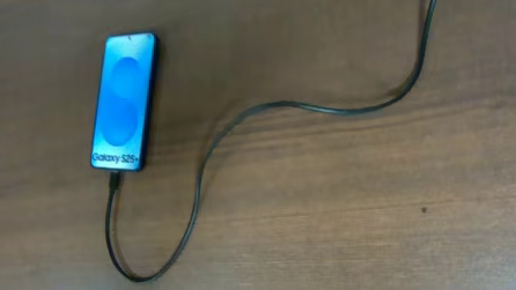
- Please, the length of the phone @ (129, 62)? (in inches)
- 6.2 in
